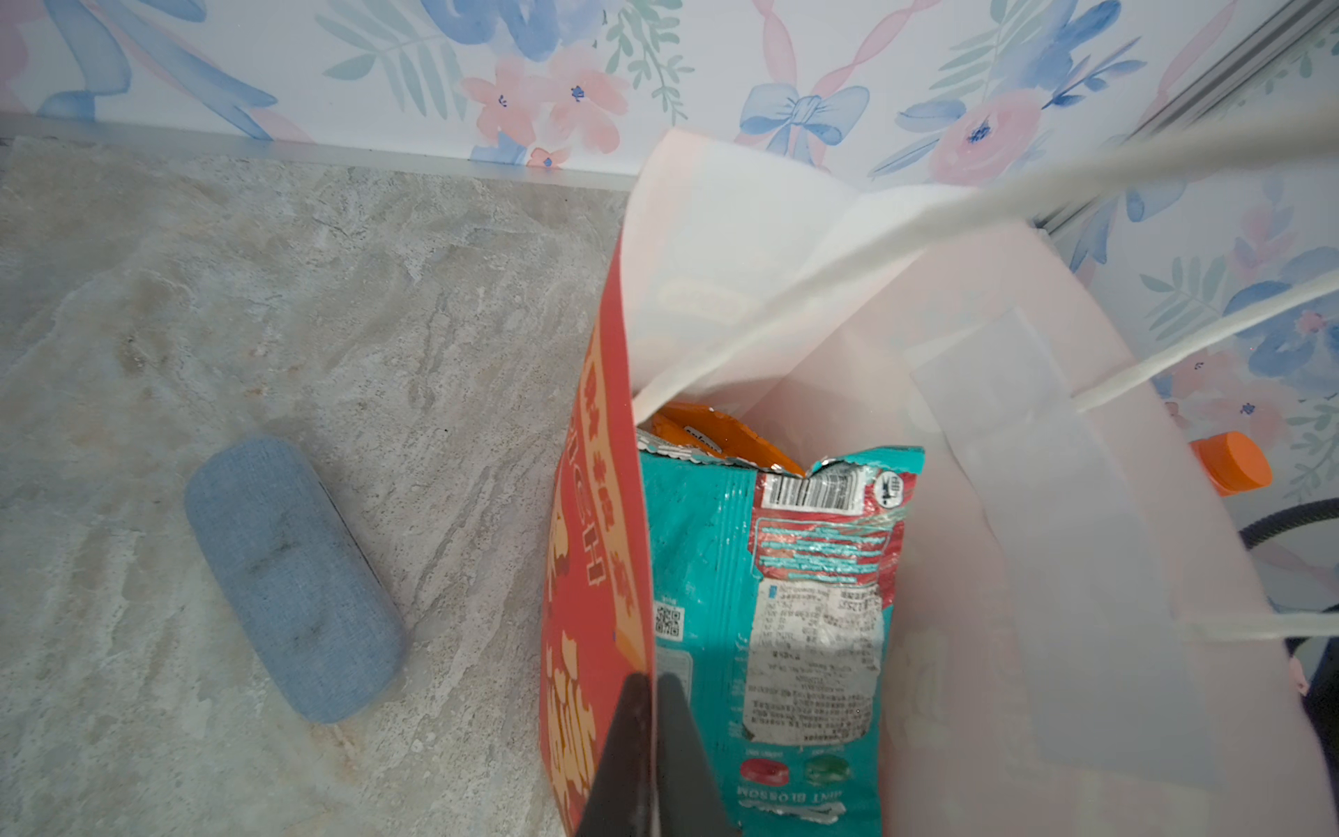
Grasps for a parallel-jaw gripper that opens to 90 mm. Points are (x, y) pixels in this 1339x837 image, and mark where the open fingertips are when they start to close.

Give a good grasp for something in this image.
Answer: [[224, 627], [378, 531]]

